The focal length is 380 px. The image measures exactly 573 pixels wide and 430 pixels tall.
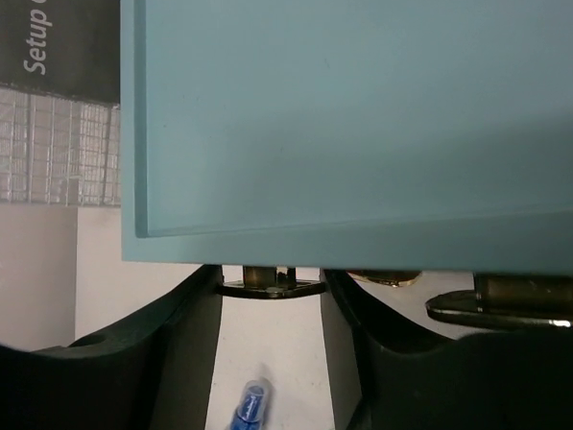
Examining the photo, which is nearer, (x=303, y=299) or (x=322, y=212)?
(x=322, y=212)

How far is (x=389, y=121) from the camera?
64 mm

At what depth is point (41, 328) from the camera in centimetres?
75.7

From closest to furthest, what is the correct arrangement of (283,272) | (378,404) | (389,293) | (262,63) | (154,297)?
(378,404) < (262,63) < (283,272) < (389,293) < (154,297)

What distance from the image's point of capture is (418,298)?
213mm

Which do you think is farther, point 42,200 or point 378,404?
point 42,200

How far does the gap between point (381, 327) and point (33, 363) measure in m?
0.062

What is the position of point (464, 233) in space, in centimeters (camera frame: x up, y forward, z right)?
(-0.3, 5.4, 2.5)

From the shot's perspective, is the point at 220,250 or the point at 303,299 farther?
the point at 303,299

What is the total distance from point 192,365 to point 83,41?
0.636 feet

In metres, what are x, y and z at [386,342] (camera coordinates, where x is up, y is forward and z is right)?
(-0.023, 0.069, 0.018)

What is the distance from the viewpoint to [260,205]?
8.8cm

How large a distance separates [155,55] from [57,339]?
0.838 meters

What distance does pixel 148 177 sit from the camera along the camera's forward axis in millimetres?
131

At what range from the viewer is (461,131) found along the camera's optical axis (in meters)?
0.055

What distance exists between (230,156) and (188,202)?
0.077ft

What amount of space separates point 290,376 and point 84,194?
0.228 meters

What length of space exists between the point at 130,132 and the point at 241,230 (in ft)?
0.238

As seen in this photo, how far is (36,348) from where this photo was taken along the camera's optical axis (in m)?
0.750

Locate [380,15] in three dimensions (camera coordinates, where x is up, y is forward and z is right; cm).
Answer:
(3.4, 6.5, 1.6)

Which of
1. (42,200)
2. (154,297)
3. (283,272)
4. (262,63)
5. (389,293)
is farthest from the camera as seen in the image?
(154,297)

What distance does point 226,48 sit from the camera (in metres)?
0.099

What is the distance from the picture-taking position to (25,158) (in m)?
0.290
